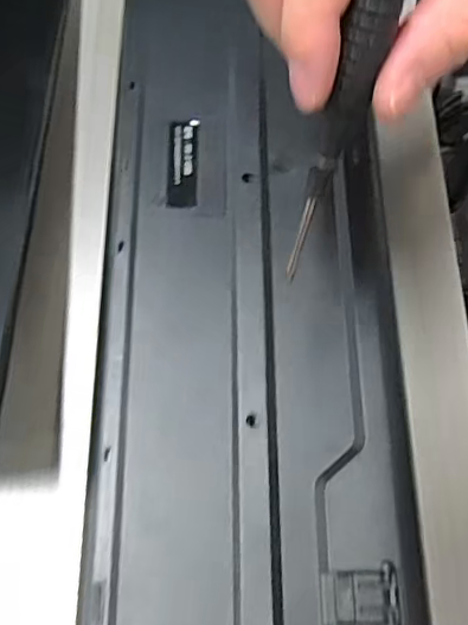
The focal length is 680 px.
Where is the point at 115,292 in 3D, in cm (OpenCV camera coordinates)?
(-5.1, -0.9, 29.5)

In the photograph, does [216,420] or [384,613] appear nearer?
[384,613]

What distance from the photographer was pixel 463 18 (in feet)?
0.60

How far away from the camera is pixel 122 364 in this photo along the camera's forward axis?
11.04 inches

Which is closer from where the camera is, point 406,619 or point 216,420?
point 406,619

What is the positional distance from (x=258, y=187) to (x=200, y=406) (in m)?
0.10

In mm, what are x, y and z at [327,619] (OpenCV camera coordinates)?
(34, 110, 248)

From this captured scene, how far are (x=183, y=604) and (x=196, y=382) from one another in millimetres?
82

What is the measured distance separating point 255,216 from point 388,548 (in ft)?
0.49

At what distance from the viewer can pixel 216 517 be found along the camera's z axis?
26.1cm

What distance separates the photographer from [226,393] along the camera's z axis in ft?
0.91

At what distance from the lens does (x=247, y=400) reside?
27.5cm

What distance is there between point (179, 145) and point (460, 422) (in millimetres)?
181

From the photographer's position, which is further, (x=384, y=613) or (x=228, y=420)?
(x=228, y=420)

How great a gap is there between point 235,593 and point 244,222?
0.505ft

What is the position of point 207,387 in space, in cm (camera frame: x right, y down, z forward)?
(-1.0, 3.0, 27.8)

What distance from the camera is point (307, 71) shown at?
0.603 feet

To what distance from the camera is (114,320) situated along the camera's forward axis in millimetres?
291

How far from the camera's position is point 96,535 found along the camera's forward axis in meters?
0.26

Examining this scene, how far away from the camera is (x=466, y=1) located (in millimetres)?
183

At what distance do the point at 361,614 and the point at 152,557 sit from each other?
7.8cm
